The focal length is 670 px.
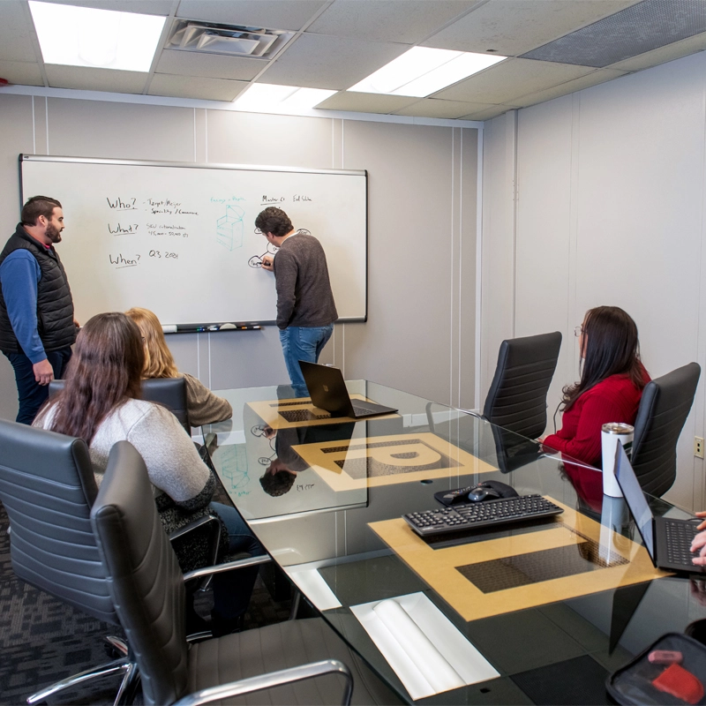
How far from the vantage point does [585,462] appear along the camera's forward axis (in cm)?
233

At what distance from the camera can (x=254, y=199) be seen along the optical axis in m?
4.66

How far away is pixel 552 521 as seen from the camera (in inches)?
63.4

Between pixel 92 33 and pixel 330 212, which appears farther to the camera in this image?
pixel 330 212

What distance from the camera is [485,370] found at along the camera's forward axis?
5.48 meters

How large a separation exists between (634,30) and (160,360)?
267cm

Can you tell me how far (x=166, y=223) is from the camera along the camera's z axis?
445 cm

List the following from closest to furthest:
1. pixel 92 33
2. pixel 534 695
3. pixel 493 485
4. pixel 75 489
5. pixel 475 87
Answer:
pixel 534 695 < pixel 75 489 < pixel 493 485 < pixel 92 33 < pixel 475 87

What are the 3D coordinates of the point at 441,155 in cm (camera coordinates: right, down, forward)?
(69, -153, 519)

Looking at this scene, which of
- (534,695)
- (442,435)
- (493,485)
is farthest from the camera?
(442,435)

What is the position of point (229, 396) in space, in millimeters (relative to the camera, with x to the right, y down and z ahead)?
(-621, 220, 3373)

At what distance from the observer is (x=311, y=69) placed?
3777 mm

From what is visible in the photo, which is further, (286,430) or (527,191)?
(527,191)

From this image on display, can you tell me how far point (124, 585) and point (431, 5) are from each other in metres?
2.65

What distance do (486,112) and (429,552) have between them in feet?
13.8

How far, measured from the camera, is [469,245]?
538cm

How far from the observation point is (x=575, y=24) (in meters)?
3.08

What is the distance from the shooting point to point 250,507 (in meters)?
1.78

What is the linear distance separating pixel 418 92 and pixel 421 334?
6.01ft

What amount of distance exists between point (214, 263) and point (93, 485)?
3329 mm

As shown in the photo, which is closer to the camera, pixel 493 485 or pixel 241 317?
pixel 493 485

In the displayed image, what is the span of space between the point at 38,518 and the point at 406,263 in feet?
13.0

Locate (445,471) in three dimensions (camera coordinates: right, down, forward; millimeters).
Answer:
(278, 358, 2018)
